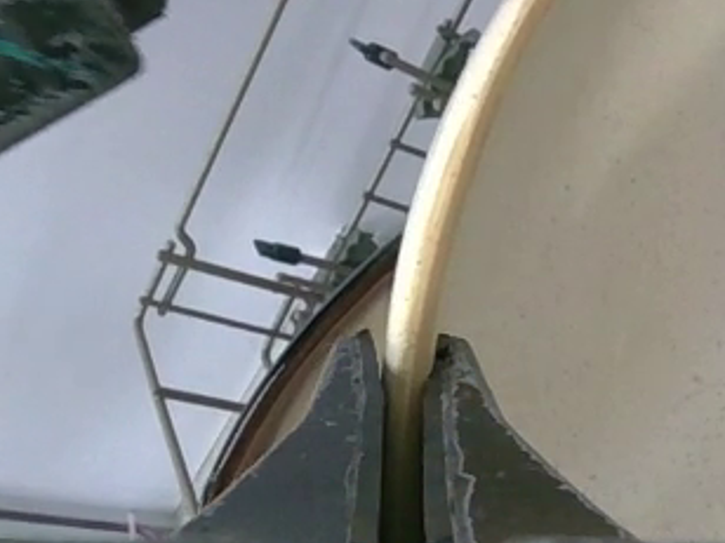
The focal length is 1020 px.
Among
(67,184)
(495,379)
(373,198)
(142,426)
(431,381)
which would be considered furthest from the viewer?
(142,426)

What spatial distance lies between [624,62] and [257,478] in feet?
0.304

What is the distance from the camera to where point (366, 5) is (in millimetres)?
580

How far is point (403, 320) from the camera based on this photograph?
4.88 inches

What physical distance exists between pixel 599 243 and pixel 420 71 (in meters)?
0.335

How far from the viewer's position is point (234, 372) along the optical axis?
72.0 cm

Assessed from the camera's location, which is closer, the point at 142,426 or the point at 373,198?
the point at 373,198

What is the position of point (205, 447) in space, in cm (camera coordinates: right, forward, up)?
(-11.3, 75.6, -12.9)

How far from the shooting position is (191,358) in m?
0.704

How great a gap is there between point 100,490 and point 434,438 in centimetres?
69.4

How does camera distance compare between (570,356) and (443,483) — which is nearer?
(443,483)

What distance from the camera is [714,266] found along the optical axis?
169 mm

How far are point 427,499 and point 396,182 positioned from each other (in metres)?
0.428

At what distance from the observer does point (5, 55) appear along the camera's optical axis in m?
0.142

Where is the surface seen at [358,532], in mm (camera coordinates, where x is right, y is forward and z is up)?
(0, 80, -20)

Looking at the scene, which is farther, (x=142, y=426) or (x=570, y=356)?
(x=142, y=426)

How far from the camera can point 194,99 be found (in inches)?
23.09

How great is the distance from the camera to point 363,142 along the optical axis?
635 mm

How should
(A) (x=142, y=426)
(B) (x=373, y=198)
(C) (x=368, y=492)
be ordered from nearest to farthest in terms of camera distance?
(C) (x=368, y=492)
(B) (x=373, y=198)
(A) (x=142, y=426)

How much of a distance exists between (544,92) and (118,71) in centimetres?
6.1

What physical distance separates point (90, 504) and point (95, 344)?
151 millimetres

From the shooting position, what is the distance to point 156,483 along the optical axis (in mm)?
767

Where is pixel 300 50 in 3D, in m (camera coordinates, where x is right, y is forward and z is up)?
(-0.035, 0.586, 0.127)
